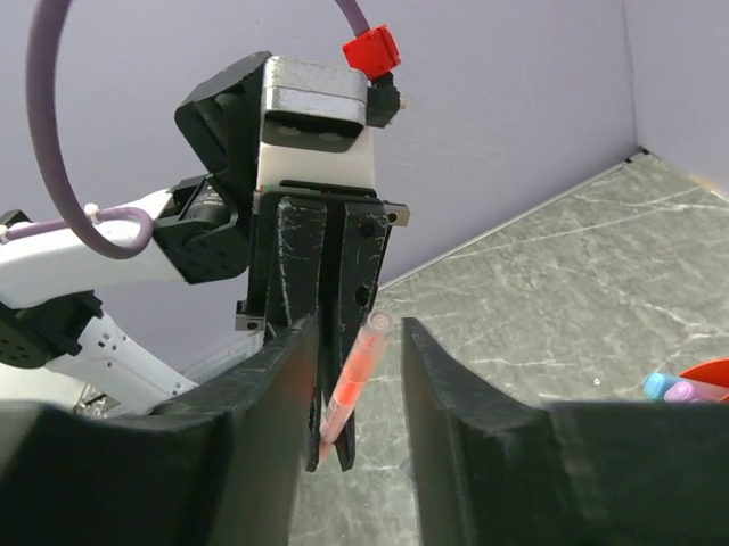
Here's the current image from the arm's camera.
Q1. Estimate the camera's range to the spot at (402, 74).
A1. About 64 centimetres.

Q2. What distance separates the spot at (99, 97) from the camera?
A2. About 60 centimetres.

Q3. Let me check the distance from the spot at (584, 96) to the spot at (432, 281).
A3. About 38 centimetres.

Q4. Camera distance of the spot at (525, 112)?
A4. About 71 centimetres.

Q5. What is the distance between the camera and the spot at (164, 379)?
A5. About 52 centimetres.

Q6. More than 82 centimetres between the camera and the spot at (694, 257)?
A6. No.

